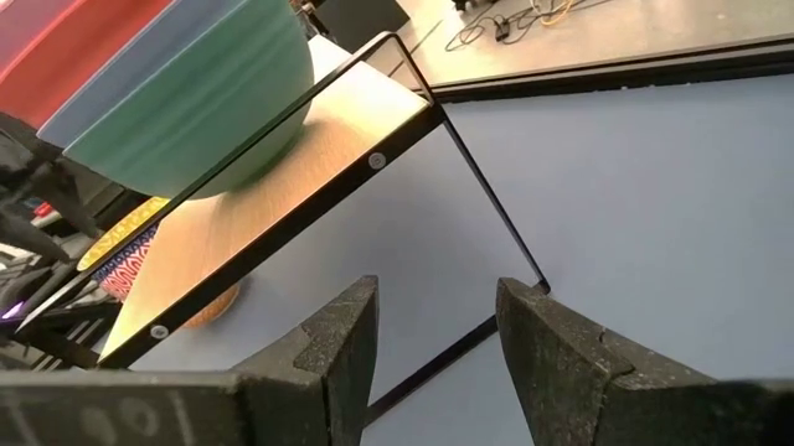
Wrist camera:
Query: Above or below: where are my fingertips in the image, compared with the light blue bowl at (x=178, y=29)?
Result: In the image, the fingertips are below the light blue bowl at (x=178, y=29).
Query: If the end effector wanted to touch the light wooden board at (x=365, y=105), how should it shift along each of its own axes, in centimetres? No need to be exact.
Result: Should be 3 cm to the left, 4 cm up and 14 cm forward.
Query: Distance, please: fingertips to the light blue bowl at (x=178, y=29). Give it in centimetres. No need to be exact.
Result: About 16 cm.
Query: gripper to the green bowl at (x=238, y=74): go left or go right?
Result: Left for the green bowl at (x=238, y=74).
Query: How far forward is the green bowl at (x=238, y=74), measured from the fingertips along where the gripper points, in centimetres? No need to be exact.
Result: About 11 cm, forward only.
